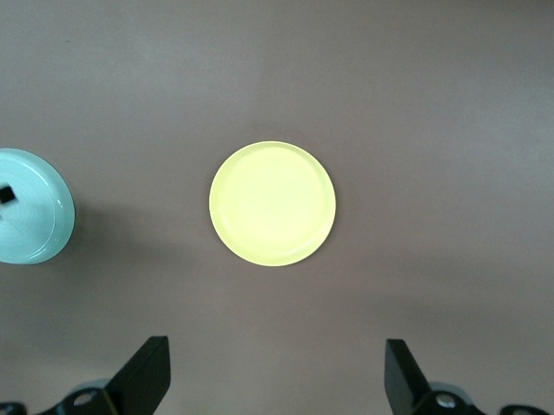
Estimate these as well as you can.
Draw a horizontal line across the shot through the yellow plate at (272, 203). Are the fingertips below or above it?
below
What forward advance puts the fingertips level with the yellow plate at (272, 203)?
39.2 cm
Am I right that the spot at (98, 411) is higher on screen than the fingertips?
no
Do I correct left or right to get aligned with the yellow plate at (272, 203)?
left
